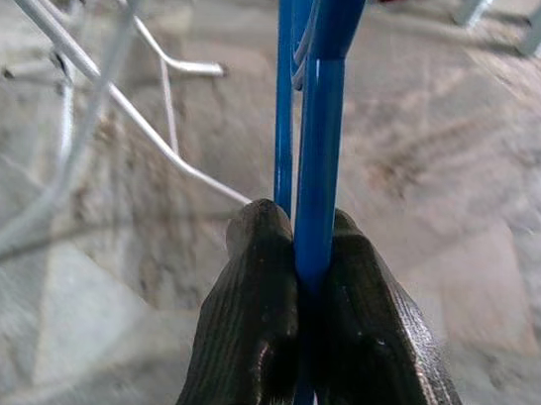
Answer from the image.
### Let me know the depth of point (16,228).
Roughly 0.787m

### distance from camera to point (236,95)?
Roughly 1.148m

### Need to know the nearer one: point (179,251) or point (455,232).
Point (179,251)

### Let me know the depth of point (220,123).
Roughly 1.083m

